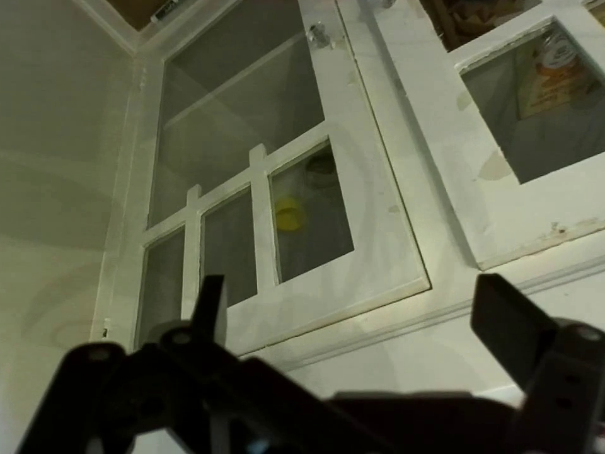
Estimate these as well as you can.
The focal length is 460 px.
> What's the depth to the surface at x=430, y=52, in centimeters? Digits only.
56.3
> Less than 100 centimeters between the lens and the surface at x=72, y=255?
yes
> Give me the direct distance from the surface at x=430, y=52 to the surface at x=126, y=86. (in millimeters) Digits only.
780
